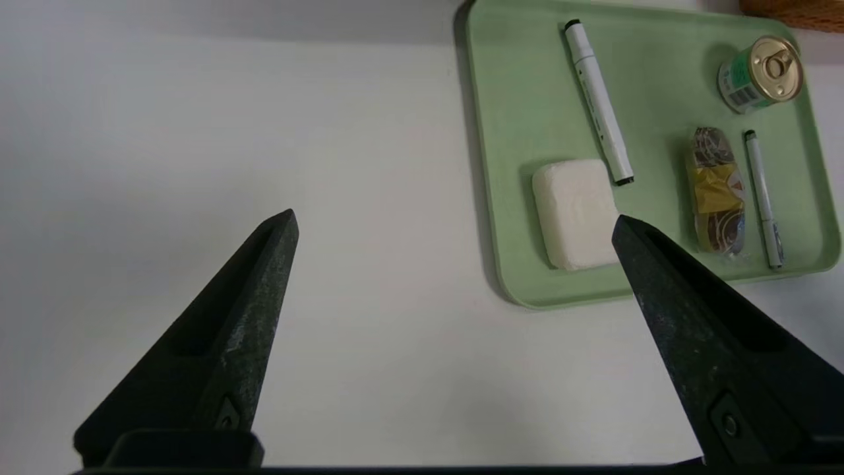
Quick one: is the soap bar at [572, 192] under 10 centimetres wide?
yes
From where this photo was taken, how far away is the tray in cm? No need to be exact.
41 centimetres
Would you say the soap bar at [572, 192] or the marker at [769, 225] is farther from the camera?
the marker
